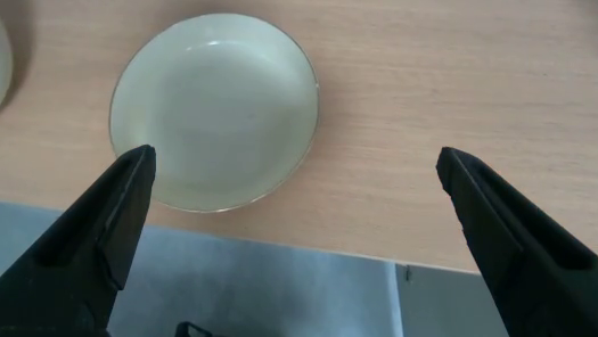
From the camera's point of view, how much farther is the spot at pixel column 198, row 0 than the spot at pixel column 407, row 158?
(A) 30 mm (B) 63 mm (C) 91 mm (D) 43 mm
D
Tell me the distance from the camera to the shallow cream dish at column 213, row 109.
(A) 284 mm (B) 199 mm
A
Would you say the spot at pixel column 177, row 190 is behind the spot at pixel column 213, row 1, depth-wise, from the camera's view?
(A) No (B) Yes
A
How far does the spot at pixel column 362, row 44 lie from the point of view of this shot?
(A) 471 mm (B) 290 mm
B
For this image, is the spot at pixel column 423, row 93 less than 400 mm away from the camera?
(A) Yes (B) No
A
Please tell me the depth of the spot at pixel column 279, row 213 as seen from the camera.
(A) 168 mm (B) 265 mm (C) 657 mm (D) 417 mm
B
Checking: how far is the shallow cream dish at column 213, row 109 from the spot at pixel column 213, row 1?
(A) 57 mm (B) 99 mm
B
